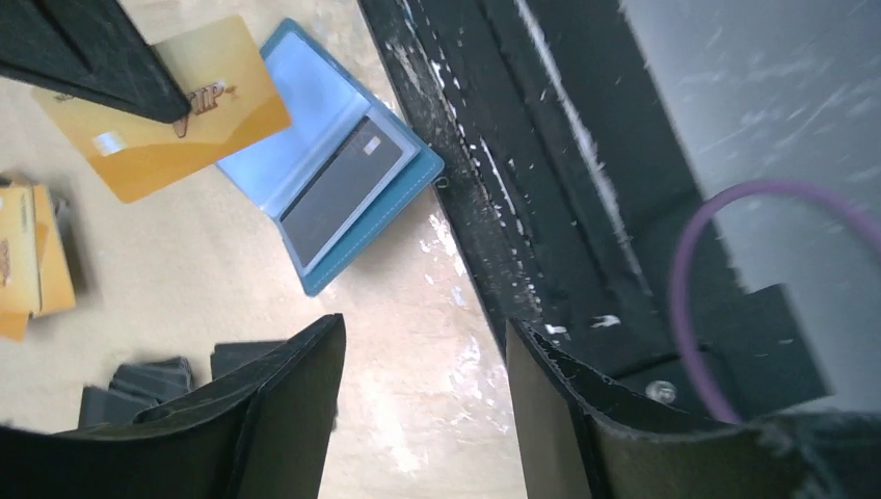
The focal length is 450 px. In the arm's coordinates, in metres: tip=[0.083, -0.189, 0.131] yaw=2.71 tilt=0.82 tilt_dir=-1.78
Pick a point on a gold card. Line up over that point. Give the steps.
Gold card: at (20, 270)
Going straight down, the gripper lands at: (479, 283)
Error right in the image: about -0.308 m
Error up in the image: about 0.002 m
Image right, in the arm's axes = (cos(yaw), sin(yaw)) = (cos(2.71), sin(2.71)) = (-0.908, 0.418)
Image up, in the arm's axes = (-sin(yaw), cos(yaw)) = (-0.418, -0.908)
Move = error right * image right + error up * image up = -0.308 * (-0.908, 0.418) + 0.002 * (-0.418, -0.908) = (0.279, -0.131) m
Target = tip + move = (0.083, -0.189) + (0.279, -0.131) = (0.362, -0.320) m
Length of the move = sqrt(0.279^2 + (-0.131)^2) = 0.308 m
Lined up before moving (within 0.02 m)? 0.308 >= 0.02, so no
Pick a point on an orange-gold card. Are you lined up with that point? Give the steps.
Orange-gold card: at (141, 153)
Going straight down, the gripper lands at: (479, 283)
Error right in the image: about -0.134 m
Error up in the image: about 0.065 m
Image right, in the arm's axes = (cos(yaw), sin(yaw)) = (cos(2.71), sin(2.71)) = (-0.908, 0.418)
Image up, in the arm's axes = (-sin(yaw), cos(yaw)) = (-0.418, -0.908)
Move = error right * image right + error up * image up = -0.134 * (-0.908, 0.418) + 0.065 * (-0.418, -0.908) = (0.095, -0.115) m
Target = tip + move = (0.083, -0.189) + (0.095, -0.115) = (0.178, -0.304) m
Length of the move = sqrt(0.095^2 + (-0.115)^2) = 0.149 m
Lined up (within 0.02 m)? 0.149 >= 0.02, so no
